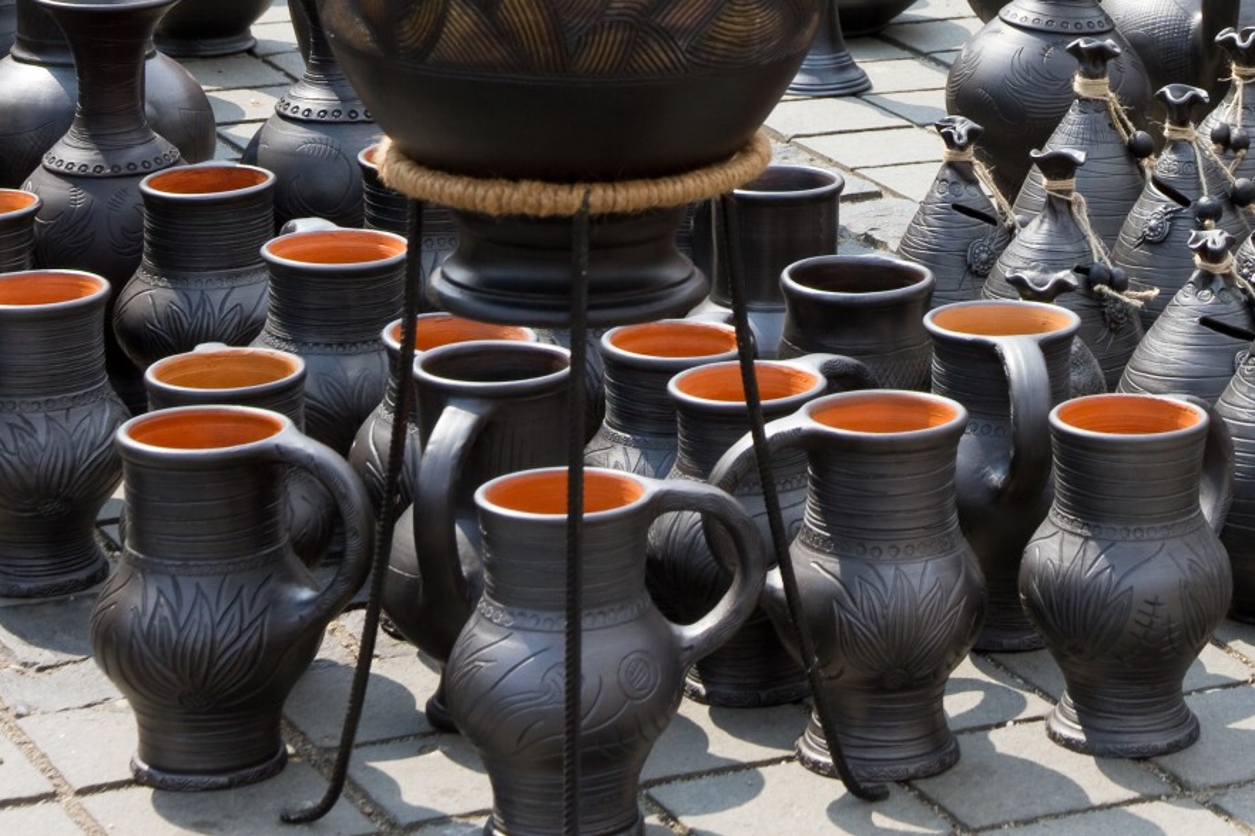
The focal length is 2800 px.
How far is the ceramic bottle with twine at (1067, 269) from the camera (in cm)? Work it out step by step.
Opposite edges: (1037, 151), (1111, 387)
Physical size ≈ 32.2 cm
Apparent size = sqrt((1111 - 1037)^2 + (387 - 151)^2) = 247 px
Depth = focal length * physical size / apparent size = 2800 * 32.2 / 247 = 365.0 cm
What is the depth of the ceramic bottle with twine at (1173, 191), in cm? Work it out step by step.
Opposite edges: (1208, 95), (1143, 328)
Physical size ≈ 32.8 cm
Apparent size = sqrt((1208 - 1143)^2 + (328 - 95)^2) = 242 px
Depth = focal length * physical size / apparent size = 2800 * 32.8 / 242 = 379.5 cm
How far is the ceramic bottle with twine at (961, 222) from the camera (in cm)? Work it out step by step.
Opposite edges: (982, 130), (931, 304)
Physical size ≈ 24.8 cm
Apparent size = sqrt((982 - 931)^2 + (304 - 130)^2) = 181 px
Depth = focal length * physical size / apparent size = 2800 * 24.8 / 181 = 383.6 cm
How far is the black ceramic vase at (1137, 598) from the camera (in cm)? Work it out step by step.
Opposite edges: (1124, 394), (1124, 758)
Physical size ≈ 39.9 cm
Apparent size = 758 - 394 = 364 px
Depth = focal length * physical size / apparent size = 2800 * 39.9 / 364 = 306.9 cm
